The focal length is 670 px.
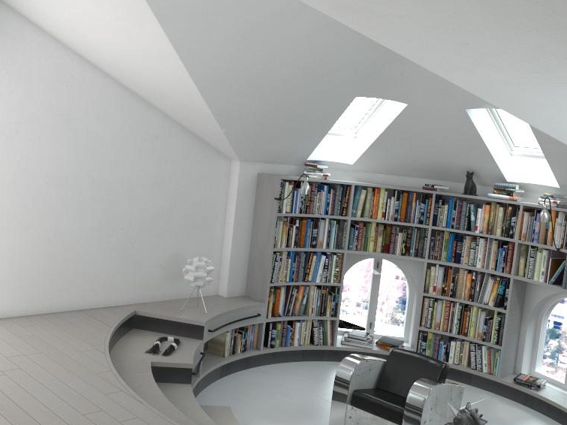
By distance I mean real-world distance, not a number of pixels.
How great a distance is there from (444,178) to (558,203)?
1356 mm

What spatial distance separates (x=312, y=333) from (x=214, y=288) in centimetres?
127

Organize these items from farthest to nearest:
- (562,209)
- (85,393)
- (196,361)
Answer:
(562,209) → (196,361) → (85,393)

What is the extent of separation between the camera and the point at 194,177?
6792 mm

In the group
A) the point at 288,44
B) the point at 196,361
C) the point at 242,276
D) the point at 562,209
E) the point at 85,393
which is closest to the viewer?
the point at 85,393

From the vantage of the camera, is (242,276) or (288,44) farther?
(242,276)

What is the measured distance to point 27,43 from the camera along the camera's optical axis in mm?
5360

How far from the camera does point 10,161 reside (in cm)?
542

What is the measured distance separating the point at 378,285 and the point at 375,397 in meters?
4.65

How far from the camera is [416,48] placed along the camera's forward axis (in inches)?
134

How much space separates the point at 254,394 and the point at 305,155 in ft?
8.52

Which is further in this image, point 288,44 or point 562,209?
point 562,209

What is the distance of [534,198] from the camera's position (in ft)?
23.8

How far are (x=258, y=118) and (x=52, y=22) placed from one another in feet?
6.54

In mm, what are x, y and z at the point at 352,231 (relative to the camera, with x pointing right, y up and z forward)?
(781, -215, 7582)

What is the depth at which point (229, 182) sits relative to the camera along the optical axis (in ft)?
23.4

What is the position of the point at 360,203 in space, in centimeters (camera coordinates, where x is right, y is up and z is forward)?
(87, 10, 754)

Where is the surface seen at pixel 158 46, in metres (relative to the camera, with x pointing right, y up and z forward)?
(-0.91, 1.21, 4.79)

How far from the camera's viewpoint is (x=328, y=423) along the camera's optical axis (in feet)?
19.5

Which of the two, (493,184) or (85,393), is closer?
(85,393)

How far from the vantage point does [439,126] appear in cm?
685

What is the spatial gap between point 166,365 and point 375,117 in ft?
11.4

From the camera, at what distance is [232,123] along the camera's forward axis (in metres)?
6.13
